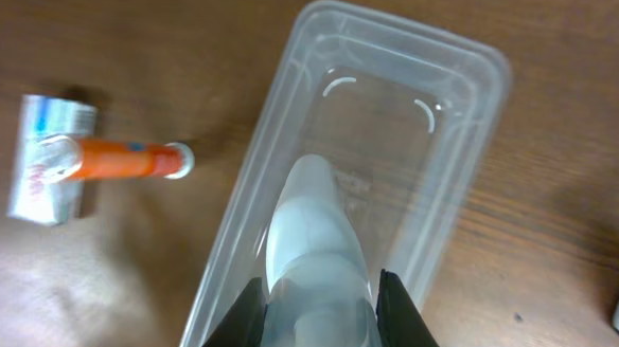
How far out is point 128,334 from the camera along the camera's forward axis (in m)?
0.34

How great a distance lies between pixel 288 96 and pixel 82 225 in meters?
0.28

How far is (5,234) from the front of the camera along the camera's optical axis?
365mm

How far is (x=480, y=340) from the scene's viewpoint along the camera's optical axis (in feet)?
0.97

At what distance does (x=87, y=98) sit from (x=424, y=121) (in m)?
0.34

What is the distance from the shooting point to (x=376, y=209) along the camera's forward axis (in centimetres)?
30.7

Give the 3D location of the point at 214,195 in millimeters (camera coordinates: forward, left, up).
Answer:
(330, 92, -21)

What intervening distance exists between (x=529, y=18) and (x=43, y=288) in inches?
21.11

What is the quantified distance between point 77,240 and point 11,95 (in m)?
0.18

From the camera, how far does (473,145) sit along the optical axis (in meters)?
0.21

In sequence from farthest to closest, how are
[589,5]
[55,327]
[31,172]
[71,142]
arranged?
[55,327]
[31,172]
[589,5]
[71,142]

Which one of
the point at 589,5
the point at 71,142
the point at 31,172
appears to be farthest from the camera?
the point at 31,172

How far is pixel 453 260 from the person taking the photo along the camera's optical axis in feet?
0.98

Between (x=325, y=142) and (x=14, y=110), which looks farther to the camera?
(x=14, y=110)

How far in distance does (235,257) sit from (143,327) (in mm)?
124

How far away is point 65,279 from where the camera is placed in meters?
0.35

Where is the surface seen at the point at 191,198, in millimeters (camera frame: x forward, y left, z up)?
(334, 116, -24)

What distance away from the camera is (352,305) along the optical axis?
7.6 centimetres

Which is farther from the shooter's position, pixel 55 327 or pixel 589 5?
pixel 55 327

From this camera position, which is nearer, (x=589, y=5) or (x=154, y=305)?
(x=589, y=5)

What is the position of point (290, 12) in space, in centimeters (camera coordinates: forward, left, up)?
(31.7, 1.7, 15.0)

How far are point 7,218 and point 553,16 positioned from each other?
0.56 metres

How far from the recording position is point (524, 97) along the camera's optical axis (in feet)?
0.95
